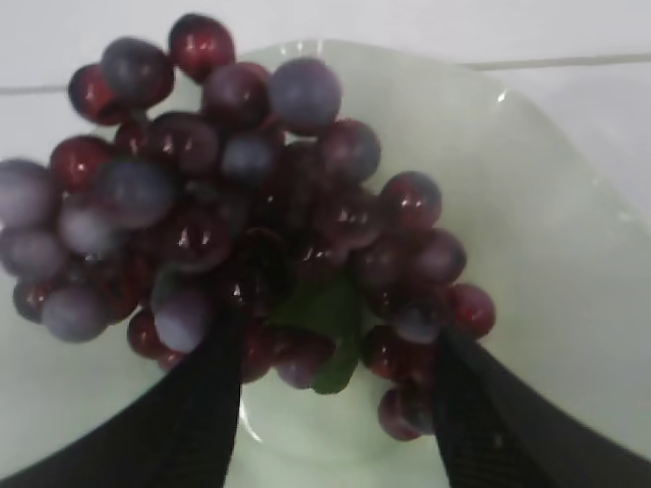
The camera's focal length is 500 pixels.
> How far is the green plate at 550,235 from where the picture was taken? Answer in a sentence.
The distance from the camera to the green plate at 550,235 is 182 millimetres.
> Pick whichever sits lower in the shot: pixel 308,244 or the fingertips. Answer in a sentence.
The fingertips are lower in the shot.
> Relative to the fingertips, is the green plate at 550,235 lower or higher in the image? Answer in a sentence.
The green plate at 550,235 is higher in the image.
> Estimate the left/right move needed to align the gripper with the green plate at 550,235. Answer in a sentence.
The left/right displacement of the green plate at 550,235 relative to the tool tip is 79 millimetres to the right.
